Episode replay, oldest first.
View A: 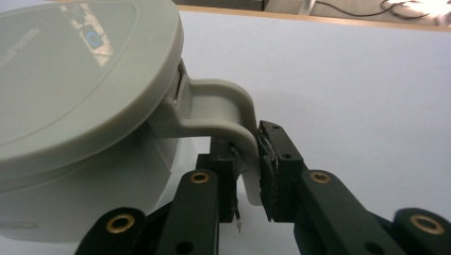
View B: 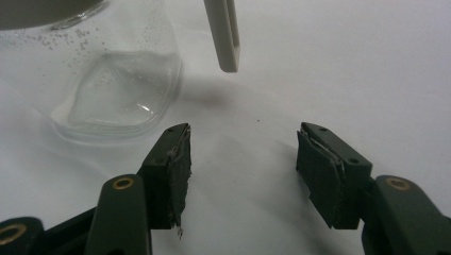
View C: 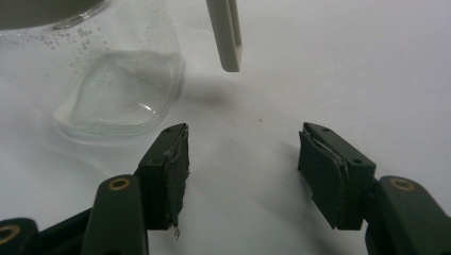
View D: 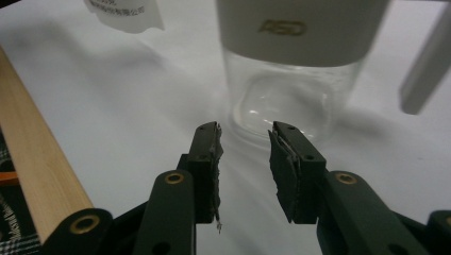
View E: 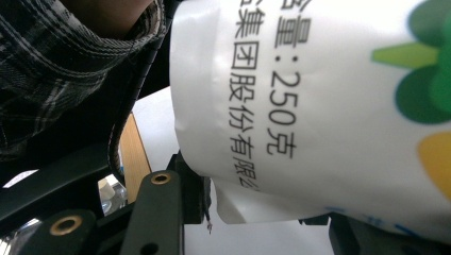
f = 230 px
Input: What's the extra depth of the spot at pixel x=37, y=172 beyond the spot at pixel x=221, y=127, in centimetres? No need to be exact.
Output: 33 centimetres
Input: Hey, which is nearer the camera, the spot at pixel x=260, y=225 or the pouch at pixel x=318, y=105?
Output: the pouch at pixel x=318, y=105
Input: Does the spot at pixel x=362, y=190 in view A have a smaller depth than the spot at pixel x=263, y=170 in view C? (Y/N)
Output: N
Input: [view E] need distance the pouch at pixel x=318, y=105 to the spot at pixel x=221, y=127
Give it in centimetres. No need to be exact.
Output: 3 centimetres
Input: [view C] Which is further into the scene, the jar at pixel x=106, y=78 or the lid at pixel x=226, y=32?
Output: the jar
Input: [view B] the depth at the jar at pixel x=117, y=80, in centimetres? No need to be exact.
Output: 15 centimetres
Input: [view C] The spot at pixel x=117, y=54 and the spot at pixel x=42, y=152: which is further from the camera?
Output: the spot at pixel x=117, y=54
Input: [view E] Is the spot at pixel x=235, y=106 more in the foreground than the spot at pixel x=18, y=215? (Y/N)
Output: Y
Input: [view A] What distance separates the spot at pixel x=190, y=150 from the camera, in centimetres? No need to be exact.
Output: 18 centimetres
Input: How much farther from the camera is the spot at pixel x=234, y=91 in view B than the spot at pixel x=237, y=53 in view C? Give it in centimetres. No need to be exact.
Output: 3 centimetres
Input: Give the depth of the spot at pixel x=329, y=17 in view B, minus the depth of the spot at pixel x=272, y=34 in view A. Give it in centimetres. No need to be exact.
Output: -10 centimetres
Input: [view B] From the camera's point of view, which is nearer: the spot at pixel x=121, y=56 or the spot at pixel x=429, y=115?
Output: the spot at pixel x=429, y=115
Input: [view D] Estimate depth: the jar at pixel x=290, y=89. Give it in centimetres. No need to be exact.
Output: 19 centimetres
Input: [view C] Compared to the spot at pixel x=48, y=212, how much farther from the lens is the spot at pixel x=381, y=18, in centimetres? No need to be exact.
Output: 5 centimetres
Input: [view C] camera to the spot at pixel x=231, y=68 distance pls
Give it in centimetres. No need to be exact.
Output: 11 centimetres
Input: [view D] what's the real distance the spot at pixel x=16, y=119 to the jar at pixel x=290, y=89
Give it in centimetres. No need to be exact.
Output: 24 centimetres
